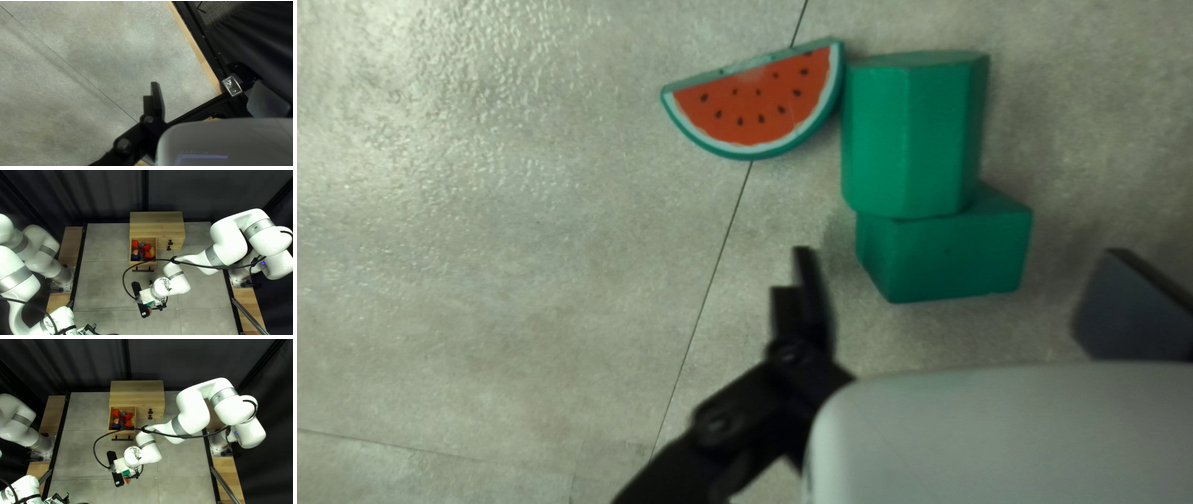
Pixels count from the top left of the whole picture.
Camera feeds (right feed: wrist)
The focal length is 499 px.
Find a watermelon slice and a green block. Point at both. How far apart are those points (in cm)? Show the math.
Watermelon slice: pixel (754, 104), depth ≈ 13.8 cm
Green block: pixel (950, 253), depth ≈ 14.3 cm
Difference across the image ≈ 7.0 cm
Depth difference = 14.3 − 13.8 = 0.5 cm
Distance = √(difference across the image² + depth difference²) = √(7.0² + 0.5²) = 7.0 cm
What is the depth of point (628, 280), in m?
0.18
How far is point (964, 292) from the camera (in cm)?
14.8
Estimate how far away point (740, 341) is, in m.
0.19
